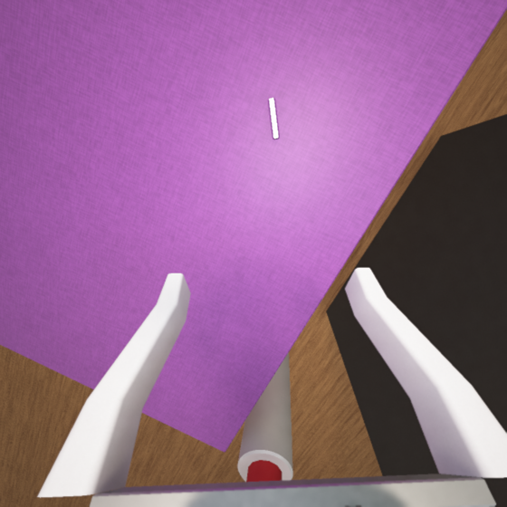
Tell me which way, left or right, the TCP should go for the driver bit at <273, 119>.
right

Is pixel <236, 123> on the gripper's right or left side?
left

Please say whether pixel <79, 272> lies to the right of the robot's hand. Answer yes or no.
no

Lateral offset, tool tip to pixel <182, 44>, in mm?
76 mm left

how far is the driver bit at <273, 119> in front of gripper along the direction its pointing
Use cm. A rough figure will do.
20 cm

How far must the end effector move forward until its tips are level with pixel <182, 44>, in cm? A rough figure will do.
26 cm

